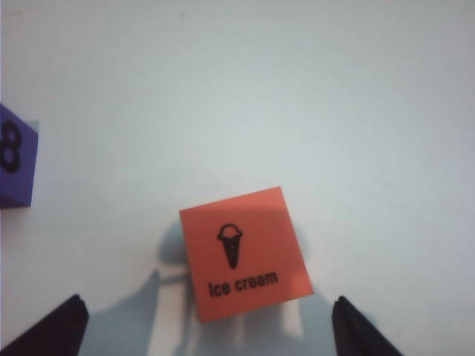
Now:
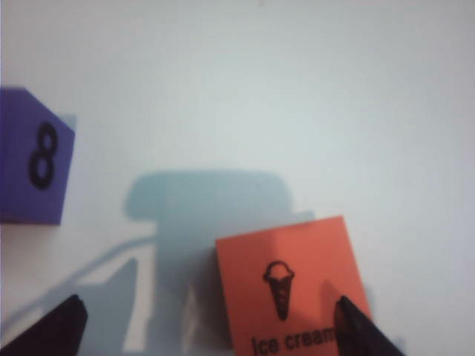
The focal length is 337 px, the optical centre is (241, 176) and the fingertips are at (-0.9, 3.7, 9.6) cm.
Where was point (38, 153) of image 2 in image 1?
[4, 144]
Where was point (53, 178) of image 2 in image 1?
[20, 166]
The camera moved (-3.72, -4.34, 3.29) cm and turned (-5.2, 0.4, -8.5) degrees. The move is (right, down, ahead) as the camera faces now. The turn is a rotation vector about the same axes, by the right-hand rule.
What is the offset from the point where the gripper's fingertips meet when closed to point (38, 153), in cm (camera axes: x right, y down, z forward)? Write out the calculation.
In image 1: (4, 144)
Lens distortion: small
Corrected for the turn = (4, 144) rotated by (5.2, -0.4, 8.5) degrees = (6, 77)
Disparity in y = 77 - 153 = -76 px
Pixels from centre = 77 - 176 = -99 px
Depth = (focal length · move down - pixels from centre · move ahead) / disparity = (337 · (-4.34) - (-99) · 3.29) / (-76) = (-1462.58 - (-325.71)) / (-76) = -1136.87 / (-76) = 15.0 cm
Right of the camera = (x - centre x) · depth / focal length = (38 - 241) · 15.0 / 337 = -9.0 cm
Down from the camera = (y - centre y) · depth / focal length = (153 - 176) · 15.0 / 337 = -1.0 cm
From the fingertips = (right, down, depth) - fingertips = (-9.0, -1.0, 15.0) - (-0.9, 3.7, 9.6) = (-8.1, -4.7, 5.4) cm
Between the fingers? no
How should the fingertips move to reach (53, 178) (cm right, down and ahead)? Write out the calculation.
In image 1: (20, 166)
Lens distortion: small
Corrected for the turn = (20, 166) rotated by (5.2, -0.4, 8.5) degrees = (20, 102)
Disparity in y = 102 - 178 = -76 px
Pixels from centre = 102 - 176 = -74 px
Depth = (focal length · move down - pixels from centre · move ahead) / disparity = (337 · (-4.34) - (-74) · 3.29) / (-76) = (-1462.58 - (-243.46)) / (-76) = -1219.12 / (-76) = 16.0 cm
Right of the camera = (x - centre x) · depth / focal length = (53 - 241) · 16.0 / 337 = -8.9 cm
Down from the camera = (y - centre y) · depth / focal length = (178 - 176) · 16.0 / 337 = 0.1 cm
From the fingertips = (right, down, depth) - fingertips = (-8.9, 0.1, 16.0) - (-0.9, 3.7, 9.6) = (-8.0, -3.6, 6.4) cm
Between the fingers? no
